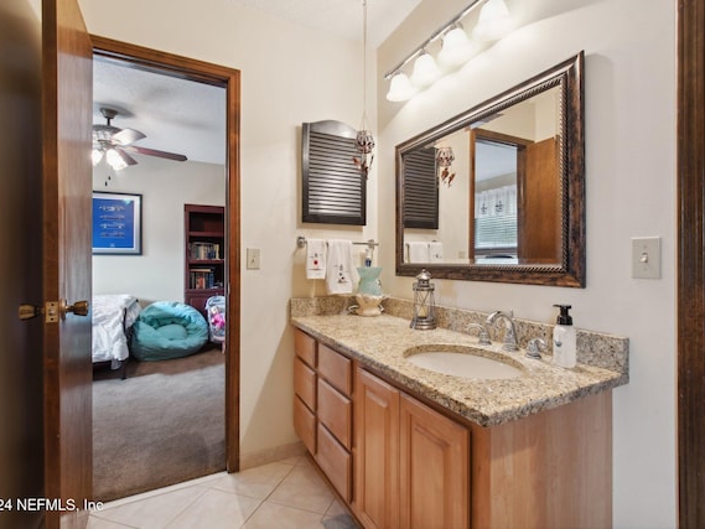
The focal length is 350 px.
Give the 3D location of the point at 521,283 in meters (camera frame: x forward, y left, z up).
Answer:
(1.28, -0.63, -0.07)

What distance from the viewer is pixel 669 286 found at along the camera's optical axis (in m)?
0.88

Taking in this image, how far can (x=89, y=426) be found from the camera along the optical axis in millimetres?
1549

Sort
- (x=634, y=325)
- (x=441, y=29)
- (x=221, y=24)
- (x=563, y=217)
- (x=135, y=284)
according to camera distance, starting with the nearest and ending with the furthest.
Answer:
(x=634, y=325)
(x=563, y=217)
(x=441, y=29)
(x=221, y=24)
(x=135, y=284)

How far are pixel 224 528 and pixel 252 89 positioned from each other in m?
2.11

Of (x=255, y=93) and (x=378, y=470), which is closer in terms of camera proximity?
(x=378, y=470)

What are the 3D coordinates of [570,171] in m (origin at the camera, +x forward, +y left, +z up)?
(1.10, -0.71, 0.30)

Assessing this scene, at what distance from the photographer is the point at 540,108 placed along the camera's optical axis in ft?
3.97

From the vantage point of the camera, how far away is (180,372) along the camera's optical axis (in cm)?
344

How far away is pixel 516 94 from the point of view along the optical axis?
1.29 meters

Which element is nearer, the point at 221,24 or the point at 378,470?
the point at 378,470

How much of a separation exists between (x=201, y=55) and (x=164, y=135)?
2.37 meters

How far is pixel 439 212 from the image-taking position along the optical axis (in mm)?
1755

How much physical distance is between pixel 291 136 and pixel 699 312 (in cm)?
189

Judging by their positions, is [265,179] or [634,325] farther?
[265,179]

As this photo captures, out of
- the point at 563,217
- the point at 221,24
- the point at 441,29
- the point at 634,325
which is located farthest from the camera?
the point at 221,24

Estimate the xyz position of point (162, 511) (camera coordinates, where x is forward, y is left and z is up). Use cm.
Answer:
(159, 85, -111)

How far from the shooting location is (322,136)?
2.04 m

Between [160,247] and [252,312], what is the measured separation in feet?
11.4

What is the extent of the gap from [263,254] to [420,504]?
1.39 m

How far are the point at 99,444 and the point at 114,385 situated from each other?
1061 mm

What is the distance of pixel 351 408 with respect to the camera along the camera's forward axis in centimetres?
134

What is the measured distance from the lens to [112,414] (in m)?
2.54
